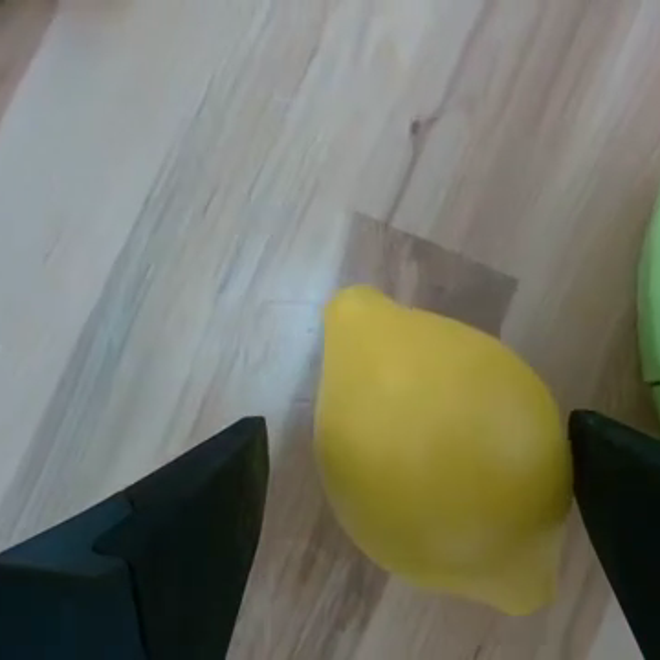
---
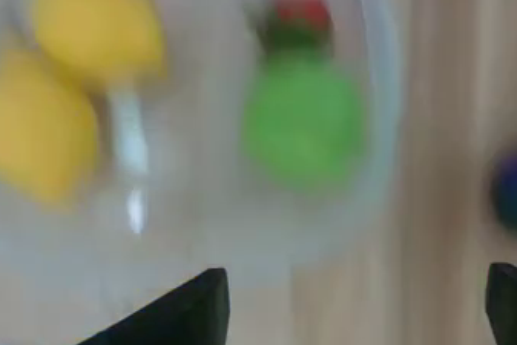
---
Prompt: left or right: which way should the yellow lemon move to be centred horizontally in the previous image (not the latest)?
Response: left

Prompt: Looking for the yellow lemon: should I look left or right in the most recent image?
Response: left

